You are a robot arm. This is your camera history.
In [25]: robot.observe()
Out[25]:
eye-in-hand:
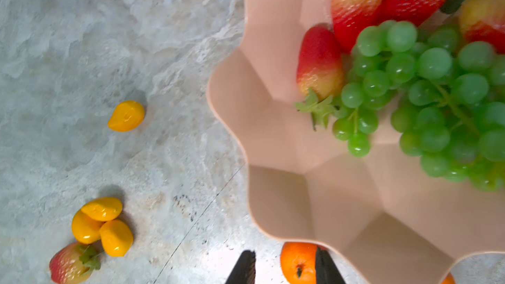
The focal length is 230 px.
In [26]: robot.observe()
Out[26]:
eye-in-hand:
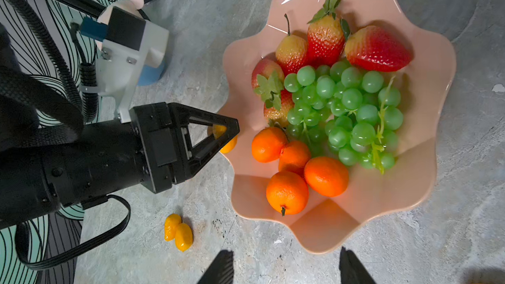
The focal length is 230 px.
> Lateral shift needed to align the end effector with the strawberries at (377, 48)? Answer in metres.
0.081m to the right or so.
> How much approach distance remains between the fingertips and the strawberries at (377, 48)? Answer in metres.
Around 0.142m to go.
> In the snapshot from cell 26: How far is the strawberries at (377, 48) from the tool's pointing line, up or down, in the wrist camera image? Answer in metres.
Around 0.055m up, I think.
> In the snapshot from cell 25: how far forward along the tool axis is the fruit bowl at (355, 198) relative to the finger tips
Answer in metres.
About 0.083m, forward only.
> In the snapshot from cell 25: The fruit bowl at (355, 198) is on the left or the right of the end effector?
Right, as far as I can tell.
